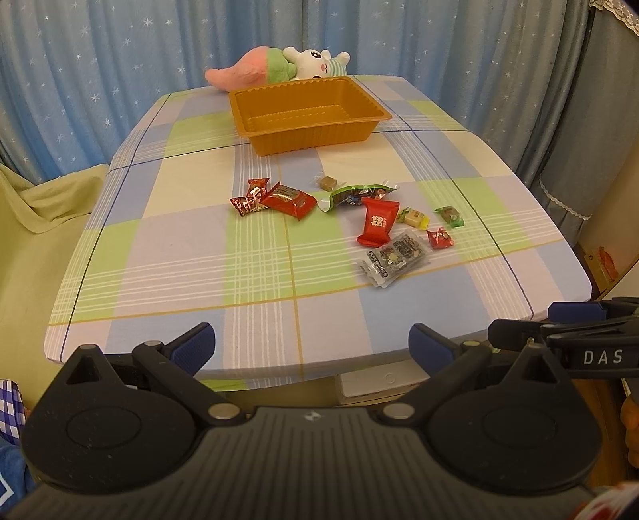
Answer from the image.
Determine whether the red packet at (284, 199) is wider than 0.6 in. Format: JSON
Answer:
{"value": true}
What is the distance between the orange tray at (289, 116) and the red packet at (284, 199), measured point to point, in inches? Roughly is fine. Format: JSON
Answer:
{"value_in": 12}
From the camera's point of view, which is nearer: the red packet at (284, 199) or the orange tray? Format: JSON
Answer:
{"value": "red packet"}
